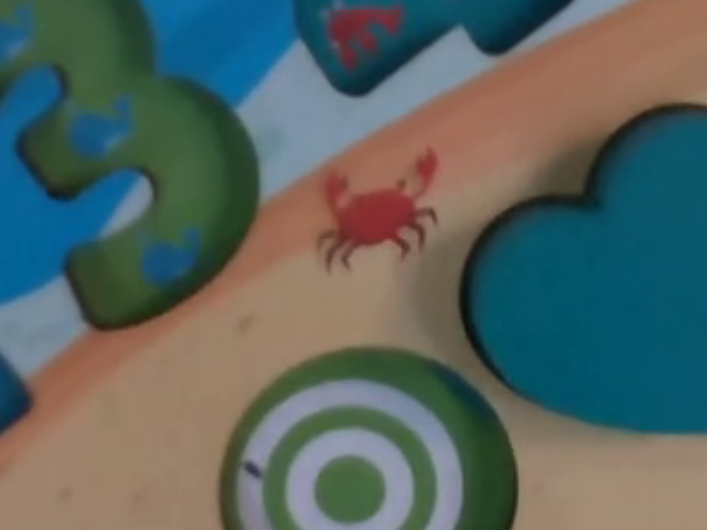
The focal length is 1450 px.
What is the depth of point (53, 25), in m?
0.162
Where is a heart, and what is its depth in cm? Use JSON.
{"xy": [634, 280], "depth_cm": 16.6}
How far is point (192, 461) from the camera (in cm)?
17.5
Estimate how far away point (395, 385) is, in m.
0.173
